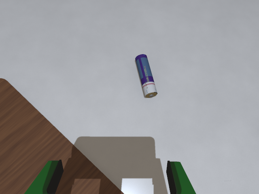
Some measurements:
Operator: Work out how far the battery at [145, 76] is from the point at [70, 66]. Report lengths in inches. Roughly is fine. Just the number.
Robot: 4
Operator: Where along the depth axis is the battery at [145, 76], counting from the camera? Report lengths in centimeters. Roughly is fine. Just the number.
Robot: 22
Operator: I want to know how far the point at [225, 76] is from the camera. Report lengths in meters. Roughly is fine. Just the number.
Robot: 0.24
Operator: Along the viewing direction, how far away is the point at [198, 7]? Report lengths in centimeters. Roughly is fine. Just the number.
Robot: 29
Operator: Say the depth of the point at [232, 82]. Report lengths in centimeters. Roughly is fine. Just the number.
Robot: 24
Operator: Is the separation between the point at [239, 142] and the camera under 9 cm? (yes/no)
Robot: no
